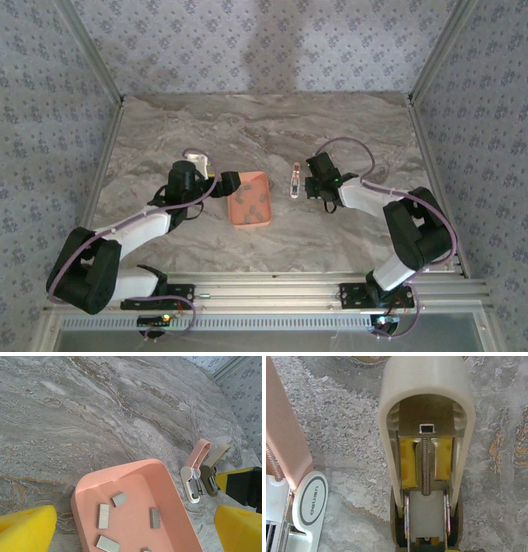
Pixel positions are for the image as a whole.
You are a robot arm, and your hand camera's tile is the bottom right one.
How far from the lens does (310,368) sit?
140mm

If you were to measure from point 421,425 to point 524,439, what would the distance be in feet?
0.239

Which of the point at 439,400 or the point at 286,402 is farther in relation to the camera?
the point at 286,402

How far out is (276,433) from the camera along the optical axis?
0.287ft

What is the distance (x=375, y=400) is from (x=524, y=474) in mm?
80

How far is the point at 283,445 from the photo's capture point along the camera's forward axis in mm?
92

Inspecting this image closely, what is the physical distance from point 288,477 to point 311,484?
0.040ft

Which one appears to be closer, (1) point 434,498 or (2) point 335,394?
(1) point 434,498

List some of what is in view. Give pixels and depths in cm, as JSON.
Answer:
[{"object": "cream stapler", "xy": [424, 409], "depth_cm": 6.6}]

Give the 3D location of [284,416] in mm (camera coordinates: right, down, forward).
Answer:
(-37, -12, 91)

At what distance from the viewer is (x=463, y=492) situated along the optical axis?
0.117 m

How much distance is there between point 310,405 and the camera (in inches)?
5.36

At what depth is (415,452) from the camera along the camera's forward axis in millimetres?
76

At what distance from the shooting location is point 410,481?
3.39 inches

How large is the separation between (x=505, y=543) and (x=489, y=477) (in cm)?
3.1

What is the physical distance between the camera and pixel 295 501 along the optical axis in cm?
10.1

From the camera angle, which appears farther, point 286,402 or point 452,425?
point 286,402

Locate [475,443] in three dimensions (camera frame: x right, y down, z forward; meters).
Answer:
(0.037, -0.005, 0.120)
